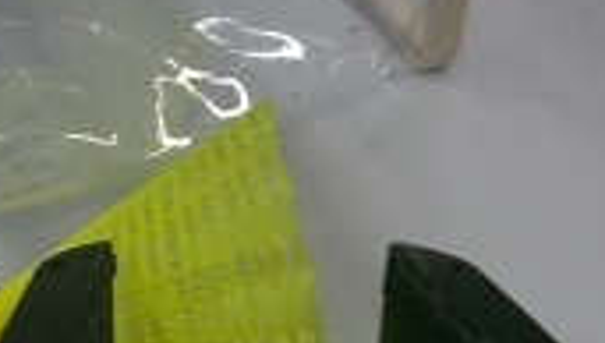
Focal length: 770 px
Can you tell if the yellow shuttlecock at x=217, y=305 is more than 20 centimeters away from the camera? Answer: No
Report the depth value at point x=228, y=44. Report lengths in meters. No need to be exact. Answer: 0.21 meters
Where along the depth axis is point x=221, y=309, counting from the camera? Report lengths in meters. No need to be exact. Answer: 0.10 meters
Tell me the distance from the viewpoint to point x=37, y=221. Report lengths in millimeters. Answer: 161 millimeters
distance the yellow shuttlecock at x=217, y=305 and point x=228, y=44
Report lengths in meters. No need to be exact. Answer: 0.12 meters
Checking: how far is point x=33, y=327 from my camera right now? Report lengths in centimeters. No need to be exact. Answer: 8 centimeters
